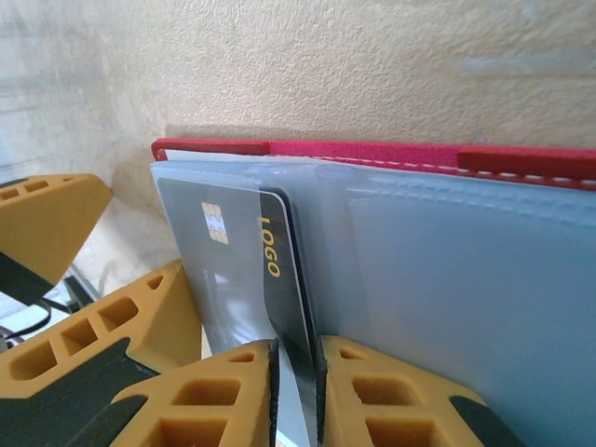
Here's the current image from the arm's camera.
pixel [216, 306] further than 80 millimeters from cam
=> yep
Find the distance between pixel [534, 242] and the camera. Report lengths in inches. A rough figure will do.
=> It's about 2 inches away.
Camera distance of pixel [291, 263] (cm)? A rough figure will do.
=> Pixel [291, 263] sits about 8 centimeters away.
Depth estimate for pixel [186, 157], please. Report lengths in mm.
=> I'd say 112 millimeters.
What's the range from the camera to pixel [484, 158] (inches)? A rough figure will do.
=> The camera is 2 inches from pixel [484, 158].
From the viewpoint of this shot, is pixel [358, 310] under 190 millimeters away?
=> yep
